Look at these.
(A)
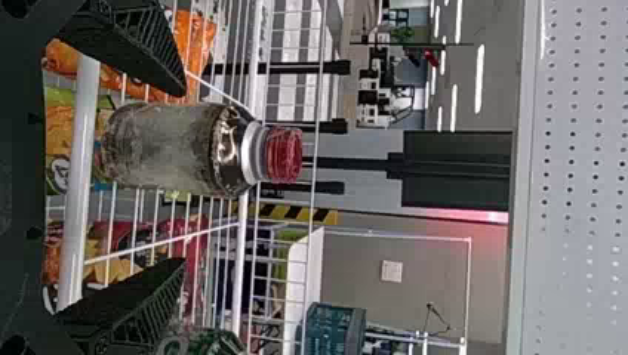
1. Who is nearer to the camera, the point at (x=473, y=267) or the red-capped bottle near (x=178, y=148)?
red-capped bottle near (x=178, y=148)
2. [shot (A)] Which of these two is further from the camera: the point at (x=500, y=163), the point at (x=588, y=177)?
point at (x=500, y=163)
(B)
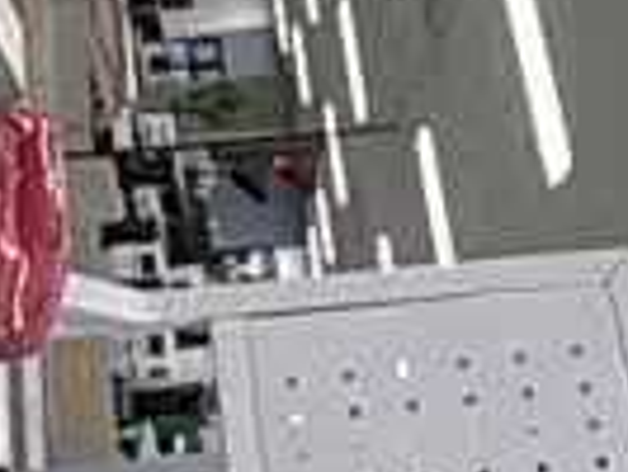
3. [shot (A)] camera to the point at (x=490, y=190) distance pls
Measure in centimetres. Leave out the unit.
131
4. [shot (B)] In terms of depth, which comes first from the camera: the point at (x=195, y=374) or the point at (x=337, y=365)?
point at (x=337, y=365)
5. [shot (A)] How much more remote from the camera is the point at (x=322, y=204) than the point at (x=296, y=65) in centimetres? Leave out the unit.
50
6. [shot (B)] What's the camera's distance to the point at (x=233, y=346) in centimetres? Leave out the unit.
46
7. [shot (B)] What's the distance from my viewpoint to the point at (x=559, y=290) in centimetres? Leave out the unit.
48
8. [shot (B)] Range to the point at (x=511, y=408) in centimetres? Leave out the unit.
46
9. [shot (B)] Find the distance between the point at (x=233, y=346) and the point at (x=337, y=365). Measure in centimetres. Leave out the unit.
5
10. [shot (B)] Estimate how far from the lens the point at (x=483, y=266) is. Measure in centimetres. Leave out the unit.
48
